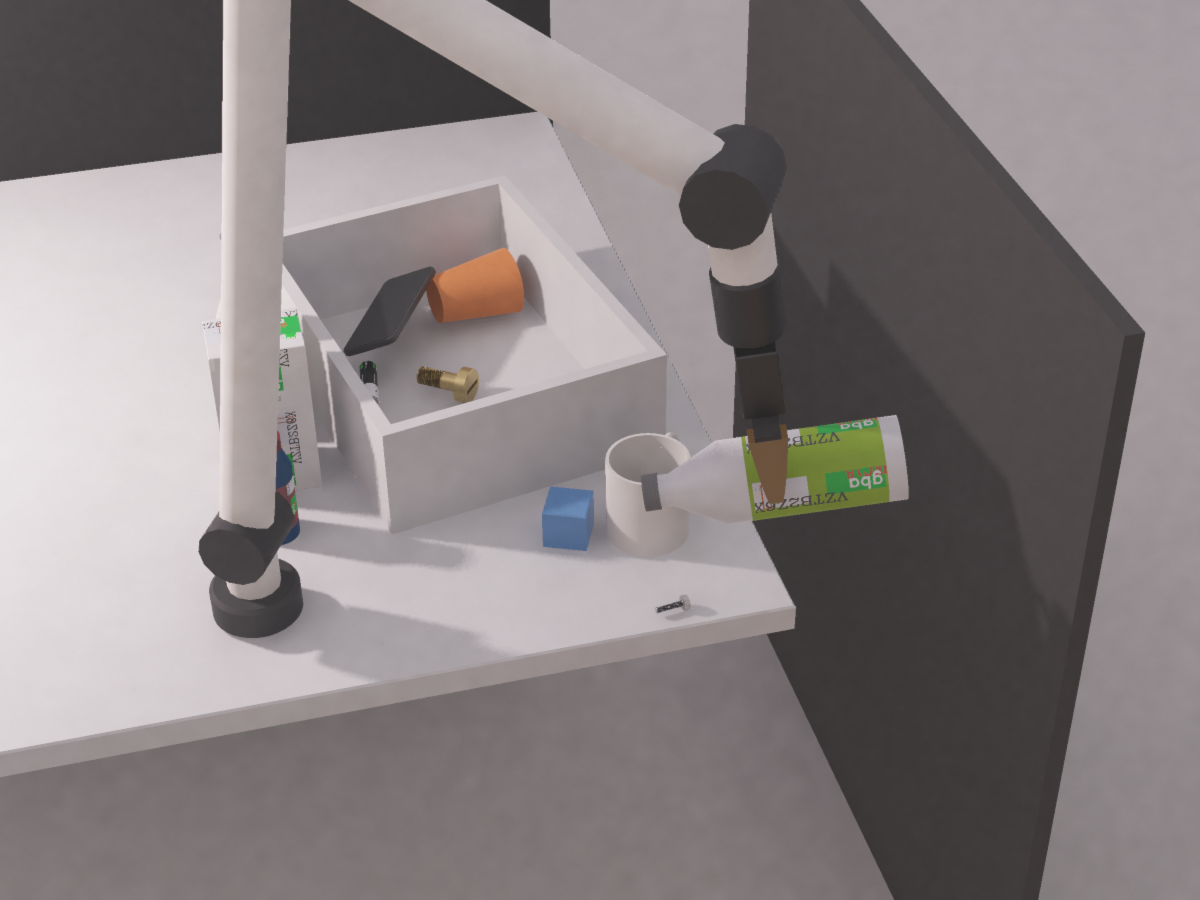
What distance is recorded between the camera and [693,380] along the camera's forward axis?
141.45 inches

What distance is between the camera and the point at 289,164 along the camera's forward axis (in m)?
2.509

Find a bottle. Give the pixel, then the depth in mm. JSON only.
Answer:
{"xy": [811, 477], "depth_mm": 1547}

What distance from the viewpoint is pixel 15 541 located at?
6.301ft

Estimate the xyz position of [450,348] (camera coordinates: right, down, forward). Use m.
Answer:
(-0.164, -0.112, 2.171)

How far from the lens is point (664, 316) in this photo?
12.339ft

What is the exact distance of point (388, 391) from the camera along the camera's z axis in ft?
6.916

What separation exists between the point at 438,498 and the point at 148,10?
84.6 cm

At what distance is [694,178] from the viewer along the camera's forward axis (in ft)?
4.492

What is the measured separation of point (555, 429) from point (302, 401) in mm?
248

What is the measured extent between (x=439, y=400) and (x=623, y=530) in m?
0.314

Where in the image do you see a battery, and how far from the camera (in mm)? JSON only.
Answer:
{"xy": [370, 378], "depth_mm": 2096}

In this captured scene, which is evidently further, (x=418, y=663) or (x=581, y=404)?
(x=581, y=404)

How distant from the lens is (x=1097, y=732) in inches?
113.32

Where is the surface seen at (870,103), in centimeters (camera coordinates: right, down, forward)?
(30.7, -39.3, 224.1)

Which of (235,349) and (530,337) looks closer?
(235,349)

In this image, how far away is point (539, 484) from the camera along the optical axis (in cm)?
197.2

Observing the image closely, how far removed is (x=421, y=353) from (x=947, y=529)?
621 millimetres

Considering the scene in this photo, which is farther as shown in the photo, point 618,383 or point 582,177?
point 582,177
